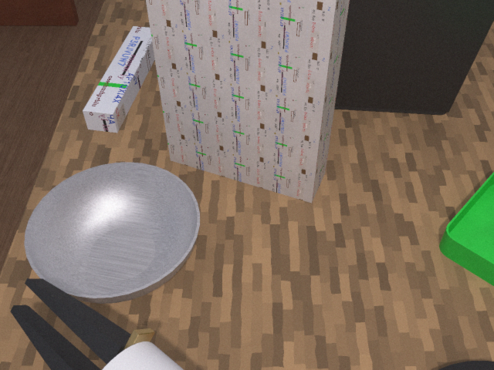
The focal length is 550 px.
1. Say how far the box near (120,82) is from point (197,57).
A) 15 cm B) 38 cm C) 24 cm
C
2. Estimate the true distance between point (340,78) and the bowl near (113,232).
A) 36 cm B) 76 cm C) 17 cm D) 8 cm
A
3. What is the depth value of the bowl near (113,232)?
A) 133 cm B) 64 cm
B
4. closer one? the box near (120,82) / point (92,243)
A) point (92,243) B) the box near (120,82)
A
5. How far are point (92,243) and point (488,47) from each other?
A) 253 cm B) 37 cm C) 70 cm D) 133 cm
C
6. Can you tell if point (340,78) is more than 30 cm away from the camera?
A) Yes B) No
A
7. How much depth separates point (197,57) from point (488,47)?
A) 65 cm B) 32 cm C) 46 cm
B
